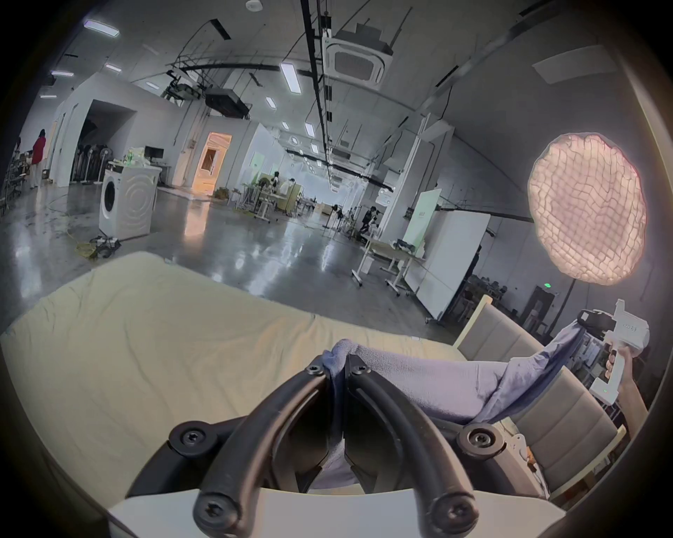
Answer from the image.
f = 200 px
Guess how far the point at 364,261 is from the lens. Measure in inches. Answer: approx. 151.4 in
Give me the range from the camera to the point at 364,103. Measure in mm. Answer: approx. 5040 mm
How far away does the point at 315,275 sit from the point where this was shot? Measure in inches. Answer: approx. 112.8 in
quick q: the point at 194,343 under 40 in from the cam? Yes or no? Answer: yes
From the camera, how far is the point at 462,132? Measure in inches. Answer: approx. 176.8 in
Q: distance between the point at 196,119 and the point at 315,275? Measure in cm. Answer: approx. 678.6 cm
